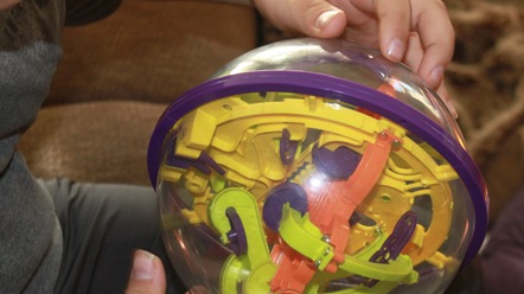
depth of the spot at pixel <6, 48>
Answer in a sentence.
The photo places the spot at pixel <6, 48> at a depth of 26.1 inches.
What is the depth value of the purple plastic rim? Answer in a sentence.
From the viewpoint of this photo, the purple plastic rim is 22.8 inches away.
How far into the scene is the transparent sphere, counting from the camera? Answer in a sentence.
Seen from the camera, the transparent sphere lies at a depth of 23.6 inches.
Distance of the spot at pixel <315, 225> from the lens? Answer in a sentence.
The camera sees the spot at pixel <315, 225> at a depth of 23.8 inches.
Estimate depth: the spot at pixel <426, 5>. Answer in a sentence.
Looking through the camera, the spot at pixel <426, 5> is about 28.7 inches away.
